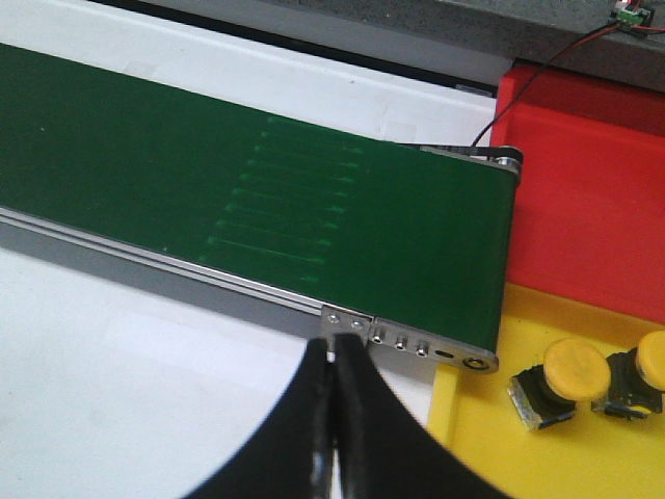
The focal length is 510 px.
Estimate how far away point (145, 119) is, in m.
0.403
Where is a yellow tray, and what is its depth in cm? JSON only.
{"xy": [594, 454], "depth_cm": 34.9}
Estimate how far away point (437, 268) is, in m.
0.343
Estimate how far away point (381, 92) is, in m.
0.535
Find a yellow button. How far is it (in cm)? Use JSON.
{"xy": [576, 368], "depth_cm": 30.5}
